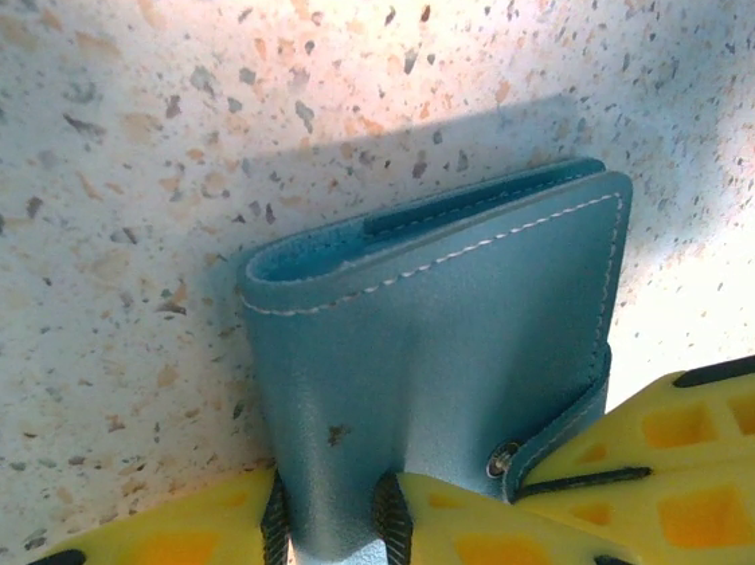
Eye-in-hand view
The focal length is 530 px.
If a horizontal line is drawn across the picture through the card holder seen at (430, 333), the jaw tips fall below it.
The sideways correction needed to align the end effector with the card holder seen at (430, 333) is 1.4 cm to the right.
